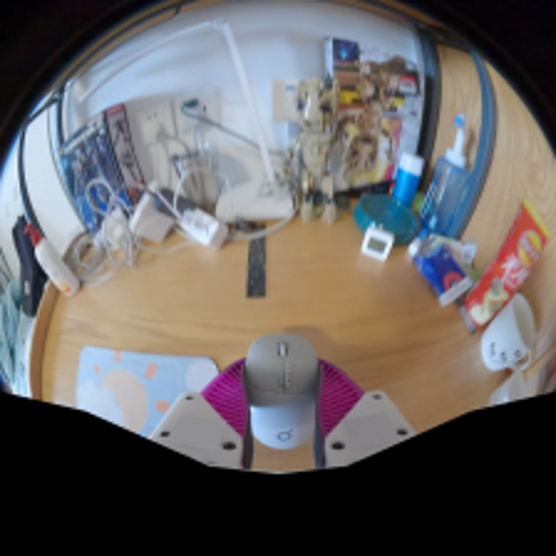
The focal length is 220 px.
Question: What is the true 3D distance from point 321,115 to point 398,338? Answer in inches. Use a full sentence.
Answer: The estimated distance from point 398,338 to point 321,115 is 12.8 in.

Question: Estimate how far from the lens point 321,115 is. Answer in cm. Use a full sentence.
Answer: In this image, the depth of point 321,115 is roughly 24.7 cm.

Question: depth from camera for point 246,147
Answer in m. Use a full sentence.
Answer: Seen from the camera, point 246,147 lies at a depth of 0.384 m.

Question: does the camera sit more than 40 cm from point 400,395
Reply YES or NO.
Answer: NO

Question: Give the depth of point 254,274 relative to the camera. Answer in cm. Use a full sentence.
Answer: Relative to the camera, point 254,274 sits at a depth of 30.9 cm.

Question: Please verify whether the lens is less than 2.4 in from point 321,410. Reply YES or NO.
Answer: NO

